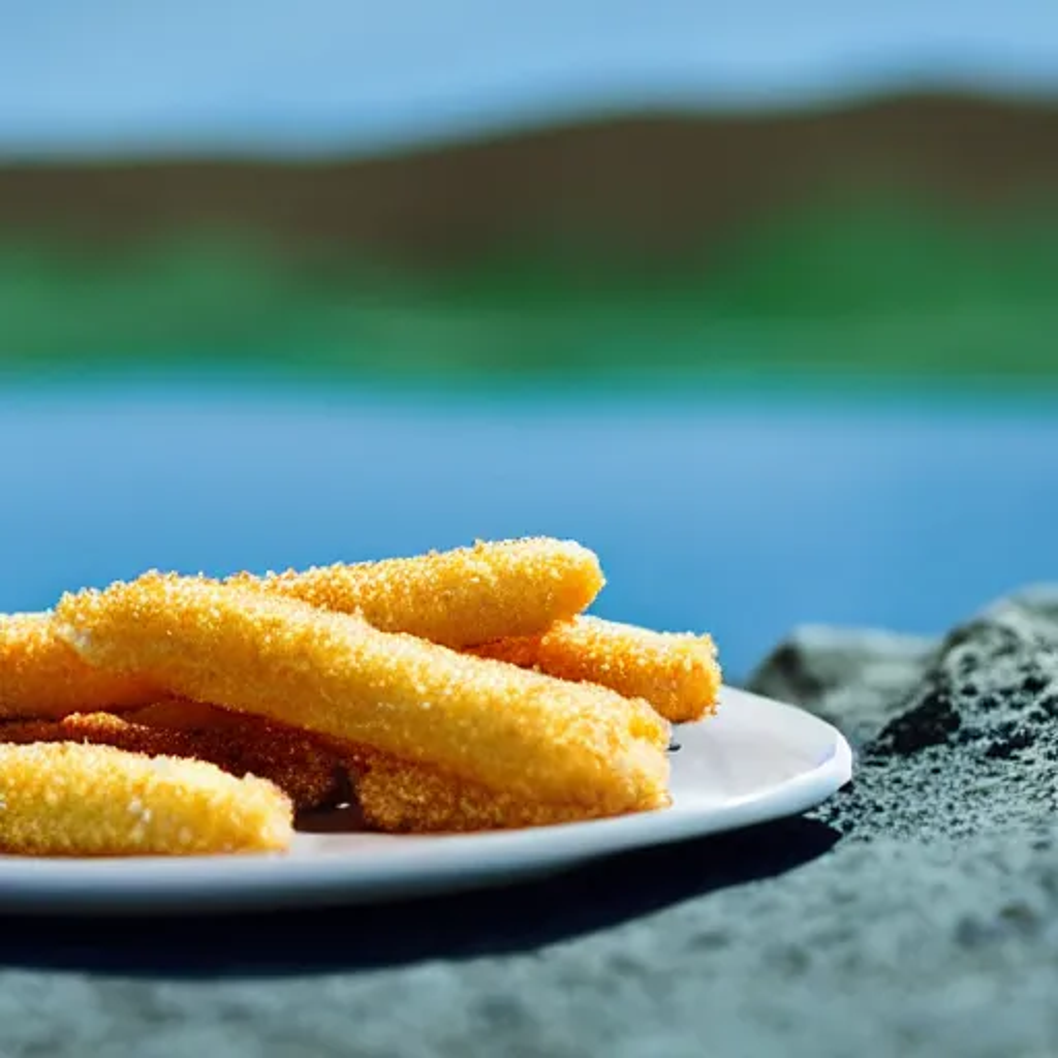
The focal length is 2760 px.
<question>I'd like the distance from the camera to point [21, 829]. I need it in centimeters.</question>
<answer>41.7 cm</answer>
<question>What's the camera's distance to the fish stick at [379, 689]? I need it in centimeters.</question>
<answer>42.9 cm</answer>
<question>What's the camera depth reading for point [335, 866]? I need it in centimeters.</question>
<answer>39.7 cm</answer>
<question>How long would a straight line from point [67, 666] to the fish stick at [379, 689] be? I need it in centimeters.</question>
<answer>6.3 cm</answer>
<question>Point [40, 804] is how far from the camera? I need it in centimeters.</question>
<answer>41.6 cm</answer>
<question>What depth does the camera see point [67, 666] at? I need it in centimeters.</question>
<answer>46.2 cm</answer>
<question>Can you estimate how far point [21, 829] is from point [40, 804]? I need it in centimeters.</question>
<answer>0.5 cm</answer>
